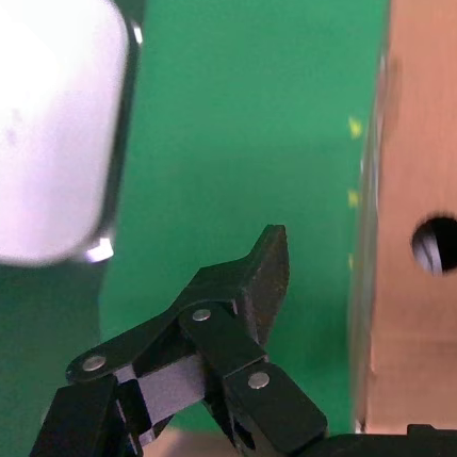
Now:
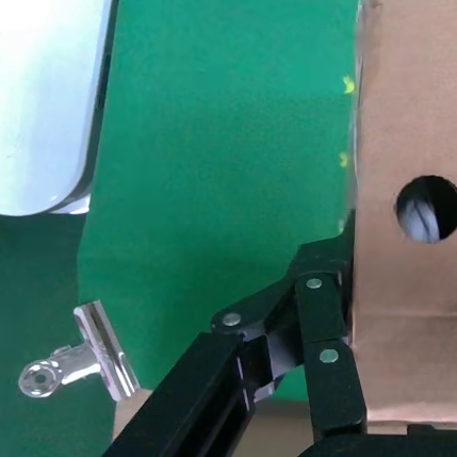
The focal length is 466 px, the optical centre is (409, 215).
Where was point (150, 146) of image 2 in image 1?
[168, 193]
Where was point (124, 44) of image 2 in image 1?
[143, 98]
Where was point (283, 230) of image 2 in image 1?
[297, 268]
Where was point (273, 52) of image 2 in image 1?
[282, 100]
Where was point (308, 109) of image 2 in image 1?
[317, 151]
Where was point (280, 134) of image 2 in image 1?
[291, 177]
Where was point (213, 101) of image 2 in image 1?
[227, 148]
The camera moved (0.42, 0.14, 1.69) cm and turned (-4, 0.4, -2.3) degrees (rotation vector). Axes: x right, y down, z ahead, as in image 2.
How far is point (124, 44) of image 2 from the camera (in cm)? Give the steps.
Match in image 1: (143, 98)
Lens distortion: small
Without the rotation = (143, 98) rotated by (4, -0.4, 2.3) degrees = (139, 51)
Disparity in x = 139 - 124 = 15 px
Pixels from centre = 139 - 409 = -270 px
Depth = (focal length * move right - pixels from centre * move ahead) / disparity = (466 * 0.42 - (-270) * 1.69) / 15 = (195.72 - (-456.3)) / 15 = 652.02 / 15 = 43.5 cm
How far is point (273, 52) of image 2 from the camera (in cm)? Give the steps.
Match in image 1: (282, 100)
Lens distortion: small
Without the rotation = (282, 100) rotated by (4, -0.4, 2.3) degrees = (281, 59)
Disparity in x = 281 - 273 = 8 px, too small to triangulate
Estimated depth ≈ 43.7 cm
